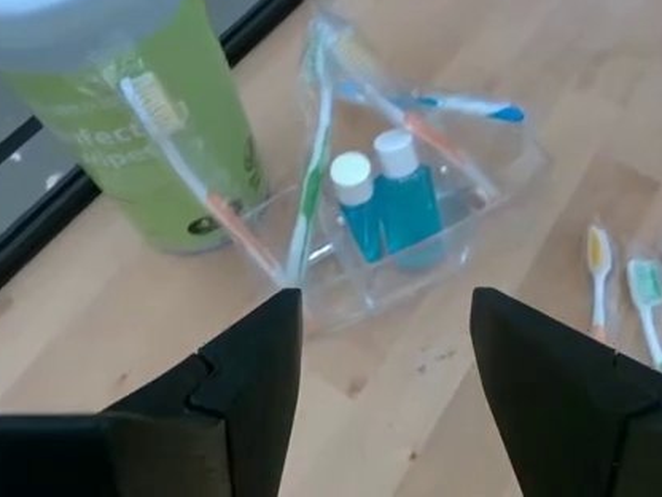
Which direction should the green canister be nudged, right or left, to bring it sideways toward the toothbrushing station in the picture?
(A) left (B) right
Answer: B
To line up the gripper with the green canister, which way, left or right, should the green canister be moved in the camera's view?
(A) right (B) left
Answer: A
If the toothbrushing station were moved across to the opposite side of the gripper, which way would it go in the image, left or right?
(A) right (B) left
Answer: B
